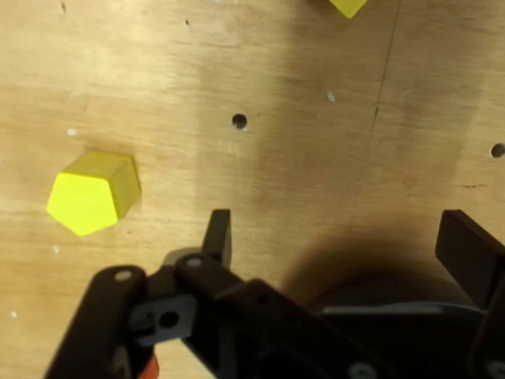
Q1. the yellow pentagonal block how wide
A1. 0.055 metres

